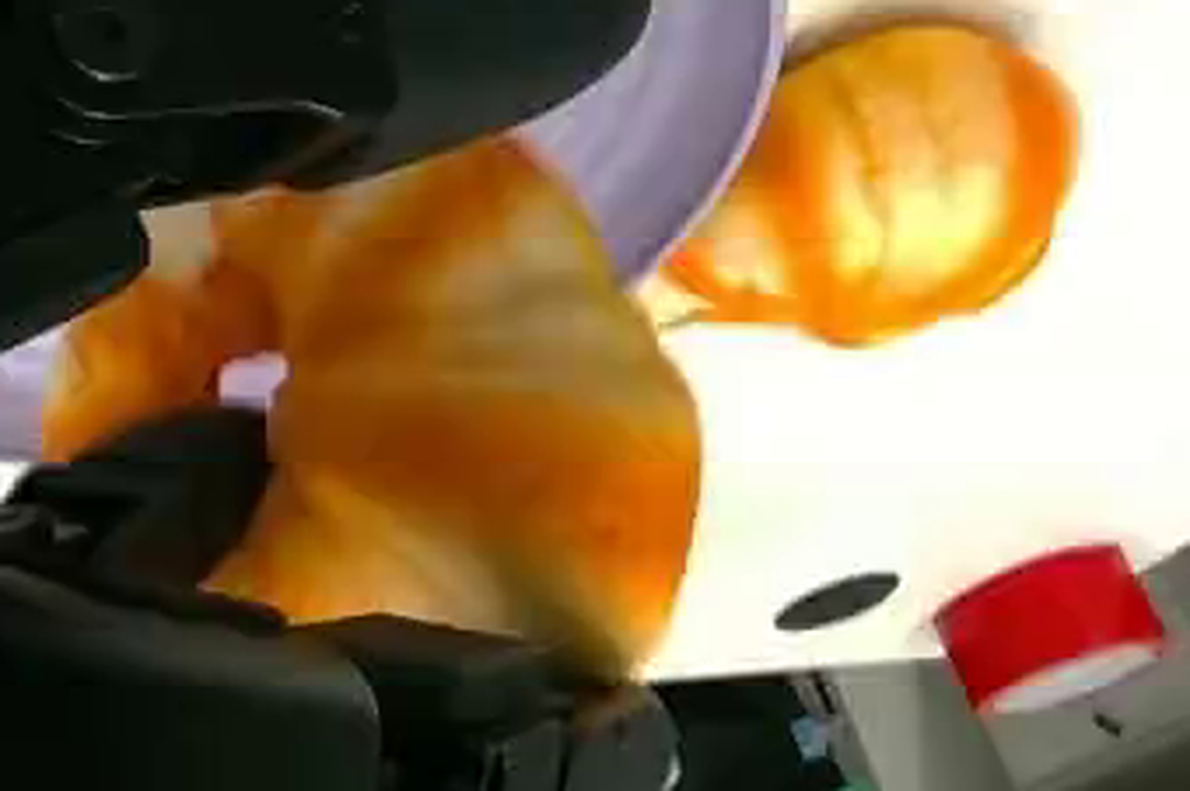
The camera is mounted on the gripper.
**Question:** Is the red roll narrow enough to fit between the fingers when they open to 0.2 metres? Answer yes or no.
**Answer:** Yes

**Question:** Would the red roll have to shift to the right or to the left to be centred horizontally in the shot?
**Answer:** Left

